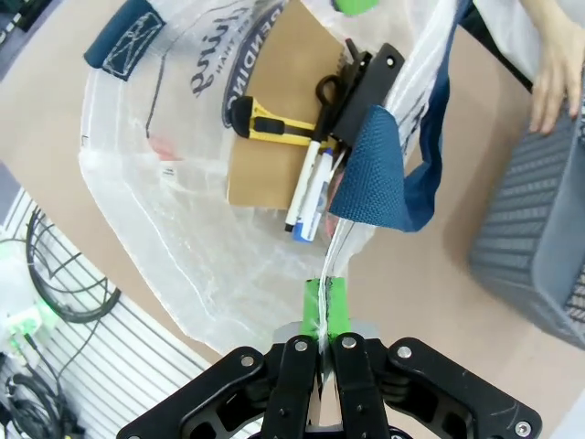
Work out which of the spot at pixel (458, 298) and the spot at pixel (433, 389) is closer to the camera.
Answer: the spot at pixel (433, 389)
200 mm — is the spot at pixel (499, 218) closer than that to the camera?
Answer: no
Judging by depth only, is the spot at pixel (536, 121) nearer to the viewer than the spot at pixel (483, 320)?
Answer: yes
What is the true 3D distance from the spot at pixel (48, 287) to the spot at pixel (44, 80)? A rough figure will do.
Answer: 382 mm
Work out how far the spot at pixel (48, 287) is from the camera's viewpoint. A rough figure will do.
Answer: 512 mm
